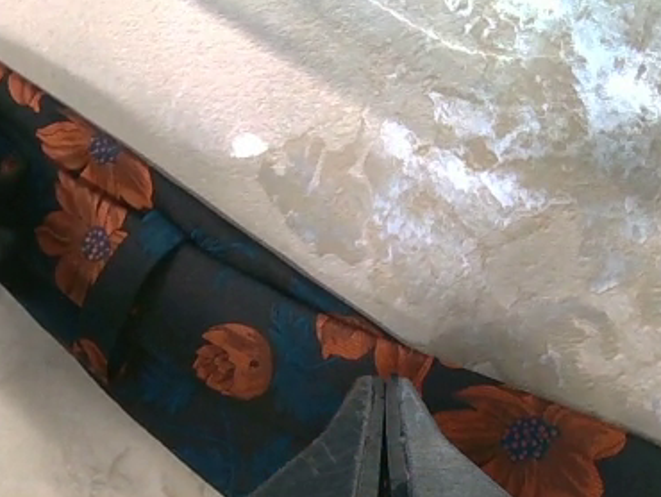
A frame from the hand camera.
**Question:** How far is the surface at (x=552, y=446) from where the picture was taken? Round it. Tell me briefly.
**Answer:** The surface at (x=552, y=446) appears at a camera distance of 15 cm.

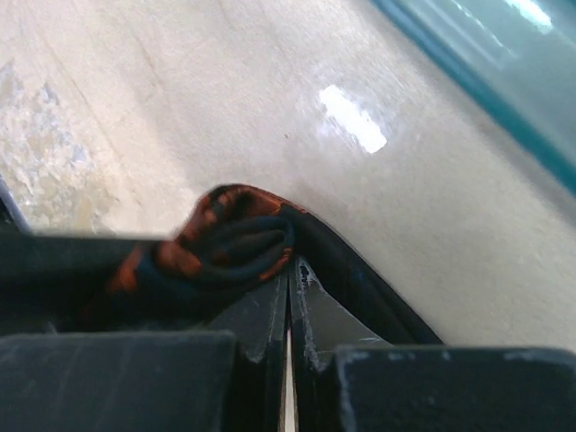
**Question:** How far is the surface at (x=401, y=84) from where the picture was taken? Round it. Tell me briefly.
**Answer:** The surface at (x=401, y=84) appears at a camera distance of 13 cm.

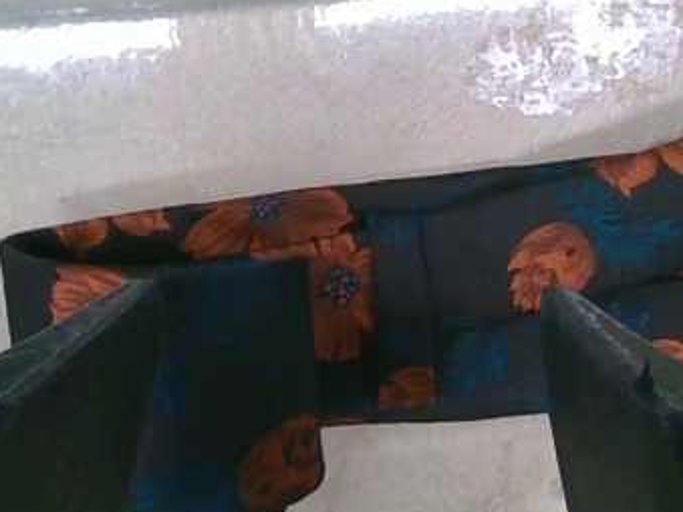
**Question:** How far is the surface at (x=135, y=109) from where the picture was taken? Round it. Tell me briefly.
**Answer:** The surface at (x=135, y=109) appears at a camera distance of 21 cm.

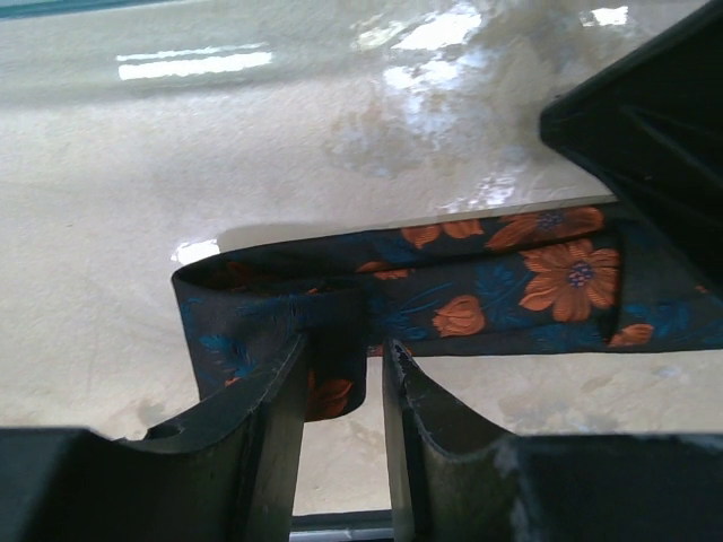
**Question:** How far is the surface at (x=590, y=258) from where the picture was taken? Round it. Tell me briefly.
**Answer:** The surface at (x=590, y=258) appears at a camera distance of 17 cm.

